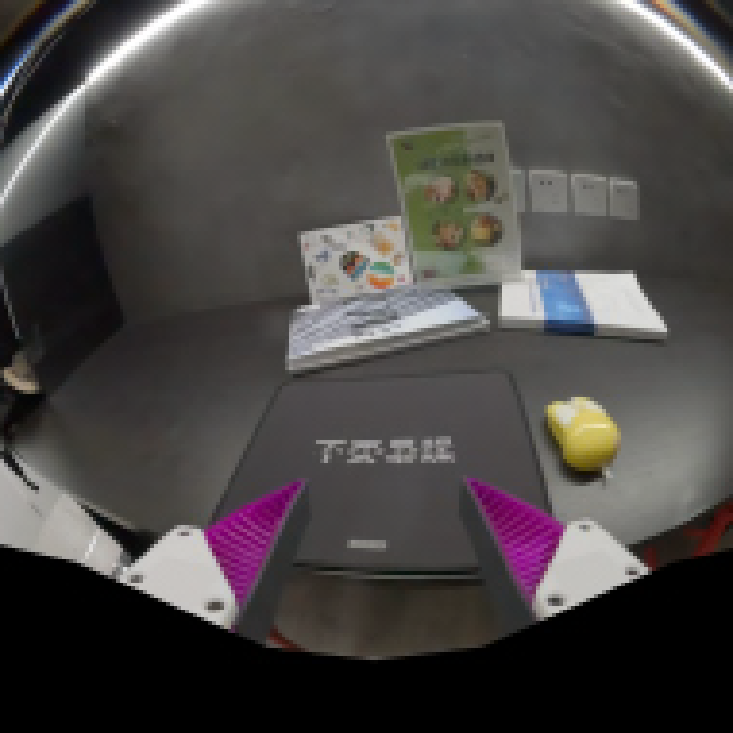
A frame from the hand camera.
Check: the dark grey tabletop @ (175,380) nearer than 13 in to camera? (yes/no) no
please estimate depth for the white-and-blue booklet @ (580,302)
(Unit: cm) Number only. 47.5
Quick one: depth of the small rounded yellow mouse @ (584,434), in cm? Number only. 24.6
